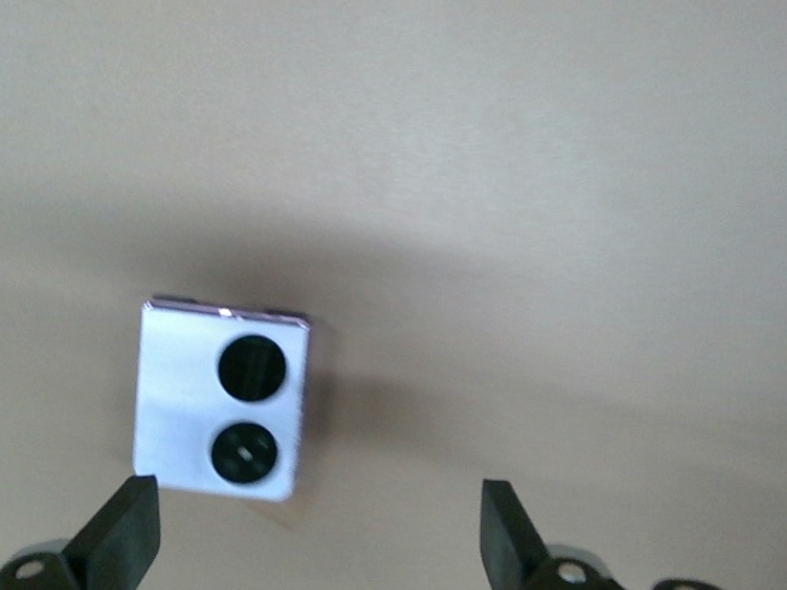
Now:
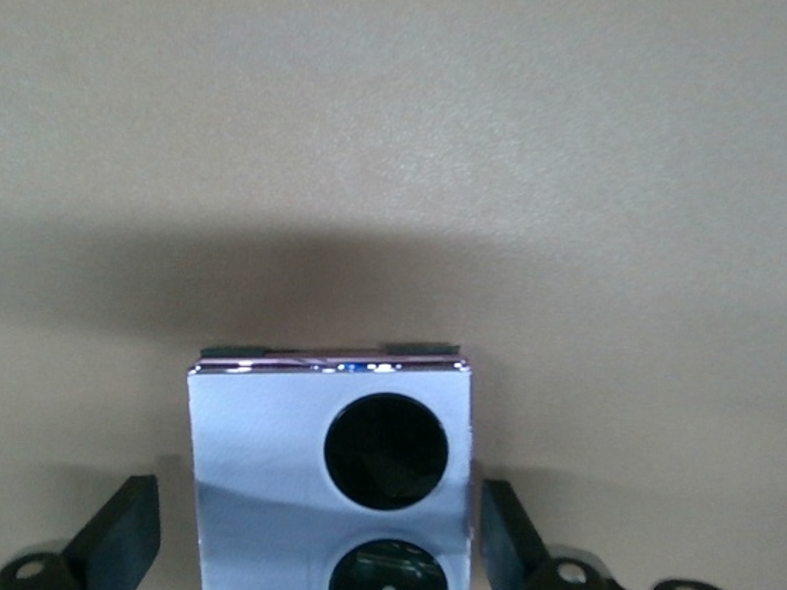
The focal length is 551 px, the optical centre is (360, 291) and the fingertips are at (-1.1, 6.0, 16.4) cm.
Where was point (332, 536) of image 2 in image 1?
[217, 417]
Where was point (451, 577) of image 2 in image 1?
[283, 450]
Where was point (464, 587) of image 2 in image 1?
[290, 457]
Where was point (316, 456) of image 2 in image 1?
[211, 365]
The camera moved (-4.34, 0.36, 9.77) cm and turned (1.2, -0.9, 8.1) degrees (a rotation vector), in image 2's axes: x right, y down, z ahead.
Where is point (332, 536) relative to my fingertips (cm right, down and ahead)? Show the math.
Same point in image 1: (217, 417)
Lens distortion: small
Corrected for the turn = (217, 417) rotated by (-1.2, 0.9, -8.1) degrees = (245, 447)
Parallax in y = 447 − 536 = -89 px
Pixels from centre = 447 − 291 = 156 px
Depth = (focal length × move down − pixels from centre × move ahead) / parallax = (551 × 0.36 − 156 × 9.77) / (-89) = (198.36 − 1524.12) / (-89) = -1325.76 / (-89) = 14.9 cm
Right of the camera = (x − centre x) × depth / focal length = (332 − 360) × 14.9 / 551 = -0.8 cm
Down from the camera = (y − centre y) × depth / focal length = (536 − 291) × 14.9 / 551 = 6.6 cm
Offset = (right, down, depth) − fingertips = (-0.8, 6.6, 14.9) − (-1.1, 6.0, 16.4) = (0.3, 0.6, -1.5) cm
Would the fingertips close on that exact spot? yes
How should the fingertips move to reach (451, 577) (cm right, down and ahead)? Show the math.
Same point in image 1: (283, 450)
Lens distortion: small
Corrected for the turn = (283, 450) rotated by (-1.2, 0.9, -8.1) degrees = (315, 471)
Parallax in x = 315 − 451 = -136 px
Pixels from centre = 315 − 360 = -45 px
Depth = (focal length × move right − pixels from centre × move ahead) / parallax = (551 × (-4.34) − (-45) × 9.77) / (-136) = (-2391.34 − (-439.65)) / (-136) = -1951.69 / (-136) = 14.4 cm
Right of the camera = (x − centre x) × depth / focal length = (451 − 360) × 14.4 / 551 = 2.4 cm
Down from the camera = (y − centre y) × depth / focal length = (577 − 291) × 14.4 / 551 = 7.5 cm
Offset = (right, down, depth) − fingertips = (2.4, 7.5, 14.4) − (-1.1, 6.0, 16.4) = (3.5, 1.5, -2.0) cm
Would the fingertips close on that exact spot? maybe
